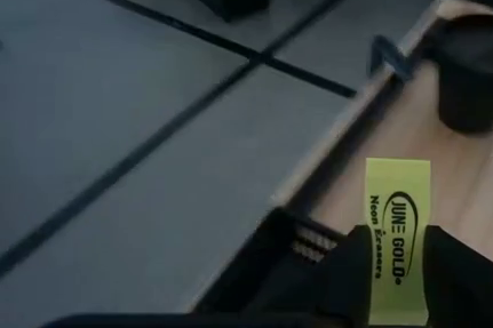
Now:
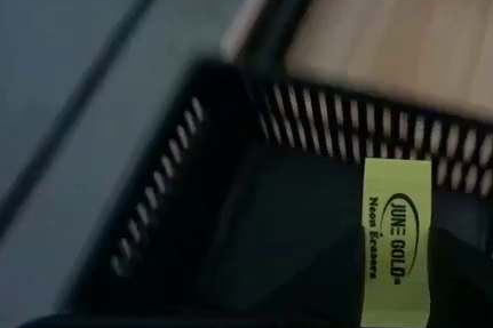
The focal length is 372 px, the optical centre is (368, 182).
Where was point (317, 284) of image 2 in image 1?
on the gripper
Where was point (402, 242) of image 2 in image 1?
moved
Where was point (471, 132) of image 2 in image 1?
hidden
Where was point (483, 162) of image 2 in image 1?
hidden
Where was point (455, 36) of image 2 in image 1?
hidden
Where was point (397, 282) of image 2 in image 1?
moved
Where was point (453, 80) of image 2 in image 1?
hidden
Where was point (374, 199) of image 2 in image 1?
moved
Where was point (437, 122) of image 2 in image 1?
hidden
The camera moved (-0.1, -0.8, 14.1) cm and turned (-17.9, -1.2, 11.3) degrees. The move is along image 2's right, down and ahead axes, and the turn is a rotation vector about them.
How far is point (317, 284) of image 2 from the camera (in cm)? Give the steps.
In image 1: it moves with the camera, so can't triangulate
Depth ≈ 7.0 cm
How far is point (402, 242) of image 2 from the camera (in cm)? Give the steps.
In image 1: it moved, so can't triangulate
Depth ≈ 10.2 cm
